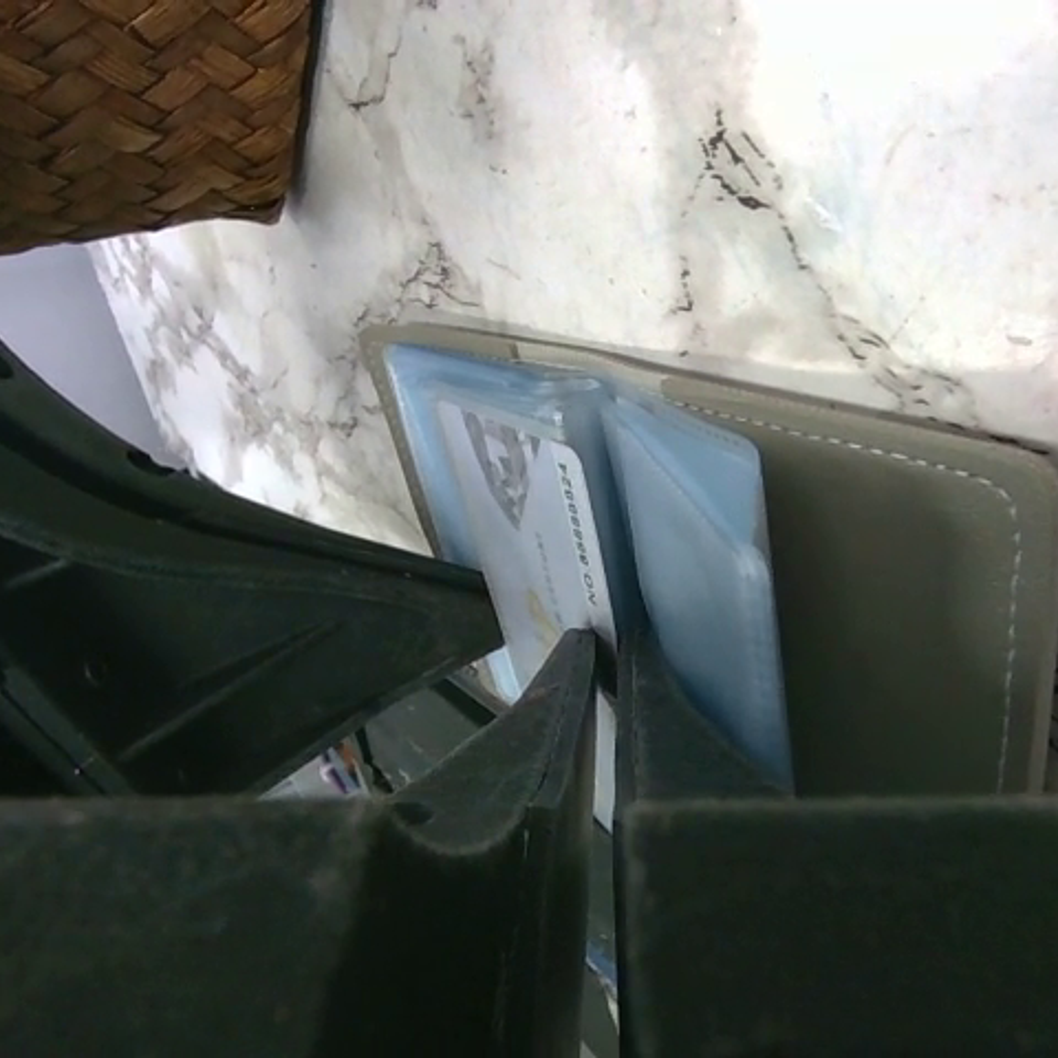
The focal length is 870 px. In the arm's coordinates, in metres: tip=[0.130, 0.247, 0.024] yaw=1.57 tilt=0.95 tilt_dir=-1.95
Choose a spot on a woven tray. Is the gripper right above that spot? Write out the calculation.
Woven tray: at (98, 120)
Spot straight below the gripper: (673, 618)
Error right in the picture: about -0.121 m
Error up in the picture: about 0.076 m
Picture right, in the arm's axes = (cos(yaw), sin(yaw)) = (cos(1.57), sin(1.57)) = (0.001, 1.000)
Picture up, in the arm's axes = (-sin(yaw), cos(yaw)) = (-1.000, 0.001)
Move = error right * picture right + error up * picture up = -0.121 * (0.001, 1.000) + 0.076 * (-1.000, 0.001) = (-0.076, -0.121) m
New position = tip + move = (0.130, 0.247) + (-0.076, -0.121) = (0.054, 0.126) m
Distance to move = sqrt((-0.076)^2 + (-0.121)^2) = 0.143 m
Lined up (within 0.02 m)? 0.143 >= 0.02, so no
